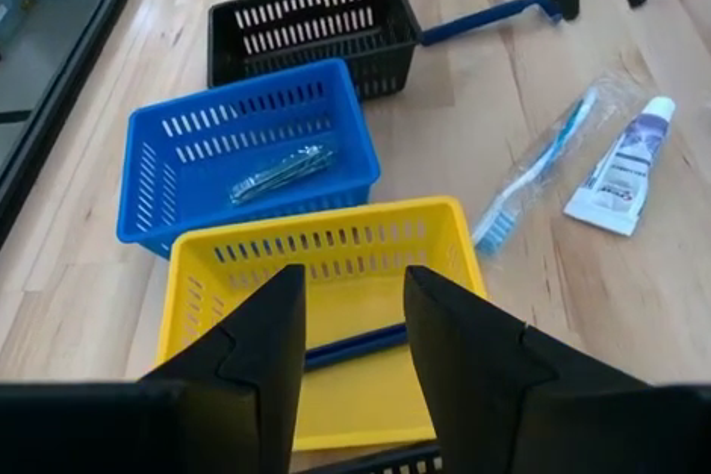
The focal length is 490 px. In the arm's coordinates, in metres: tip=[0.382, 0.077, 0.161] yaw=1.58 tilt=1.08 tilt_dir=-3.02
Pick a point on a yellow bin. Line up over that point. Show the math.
Yellow bin: at (357, 246)
Spot straight below the gripper: (396, 438)
Error right in the picture ≈ -0.011 m
Error up in the picture ≈ 0.101 m
Picture right, in the arm's axes = (cos(yaw), sin(yaw)) = (cos(1.58), sin(1.58)) = (-0.009, 1.000)
Picture up, in the arm's axes = (-sin(yaw), cos(yaw)) = (-1.000, -0.009)
Move = error right × picture right + error up × picture up = -0.011 × (-0.009, 1.000) + 0.101 × (-1.000, -0.009) = (-0.101, -0.012) m
Goal = tip + move = (0.382, 0.077) + (-0.101, -0.012) = (0.281, 0.065) m
Length of the move = √((-0.101)² + (-0.012)²) = 0.102 m
Lined up to begin with (within 0.02 m)? 0.102 ≥ 0.02, so no
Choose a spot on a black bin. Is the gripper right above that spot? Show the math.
Black bin: at (336, 17)
Spot straight below the gripper: (396, 438)
Error right in the picture ≈ -0.015 m
Error up in the picture ≈ 0.342 m
Picture right, in the arm's axes = (cos(yaw), sin(yaw)) = (cos(1.58), sin(1.58)) = (-0.009, 1.000)
Picture up, in the arm's axes = (-sin(yaw), cos(yaw)) = (-1.000, -0.009)
Move = error right × picture right + error up × picture up = -0.015 × (-0.009, 1.000) + 0.342 × (-1.000, -0.009) = (-0.342, -0.018) m
Goal = tip + move = (0.382, 0.077) + (-0.342, -0.018) = (0.040, 0.059) m
Length of the move = √((-0.342)² + (-0.018)²) = 0.342 m
Lined up (within 0.02 m)? 0.342 ≥ 0.02, so no
